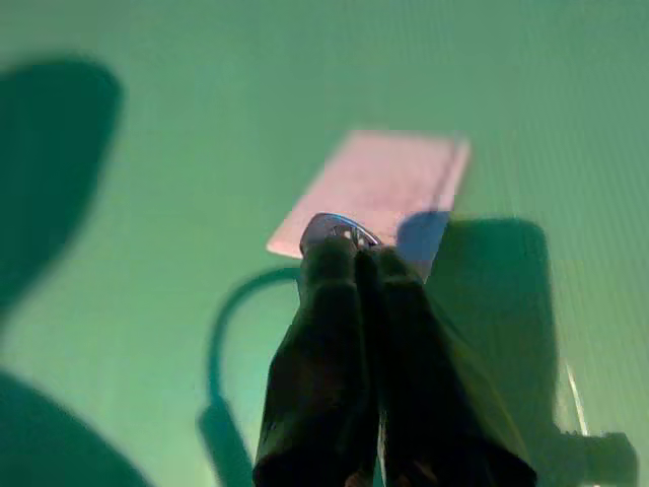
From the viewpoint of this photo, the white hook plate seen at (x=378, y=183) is 16.4 cm away.
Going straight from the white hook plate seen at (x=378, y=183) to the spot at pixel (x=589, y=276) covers 8.1 cm.
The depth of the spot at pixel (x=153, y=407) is 16.1 cm.
